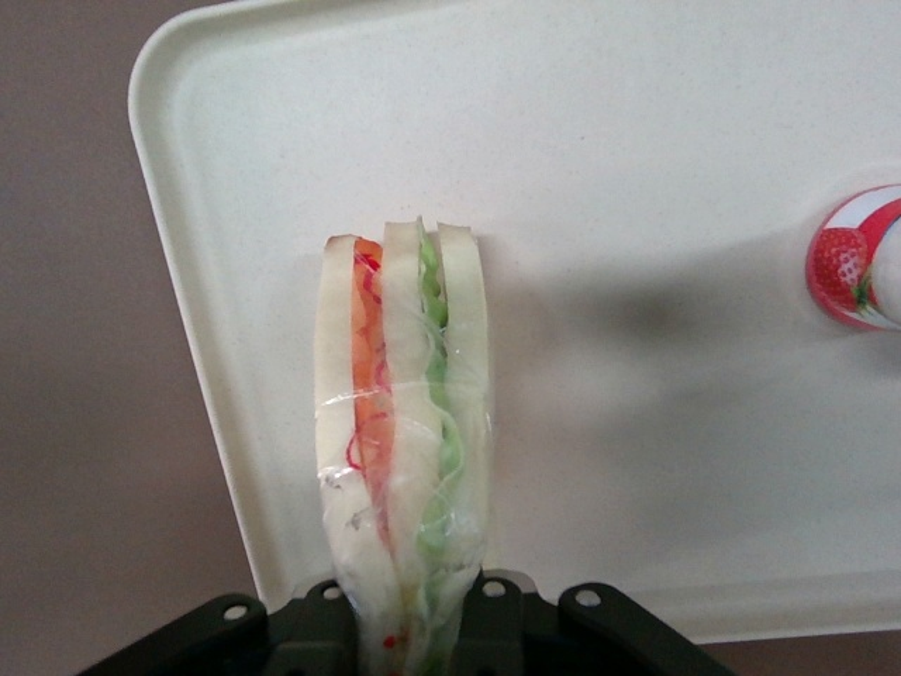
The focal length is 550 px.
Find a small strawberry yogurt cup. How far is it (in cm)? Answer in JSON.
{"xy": [856, 262], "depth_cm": 17.1}
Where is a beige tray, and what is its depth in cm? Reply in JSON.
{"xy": [632, 169], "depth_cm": 19.4}
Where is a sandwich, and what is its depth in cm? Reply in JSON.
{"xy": [401, 451], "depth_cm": 12.7}
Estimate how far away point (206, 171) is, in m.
0.204
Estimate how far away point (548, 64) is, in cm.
18.8
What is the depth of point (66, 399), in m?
0.233
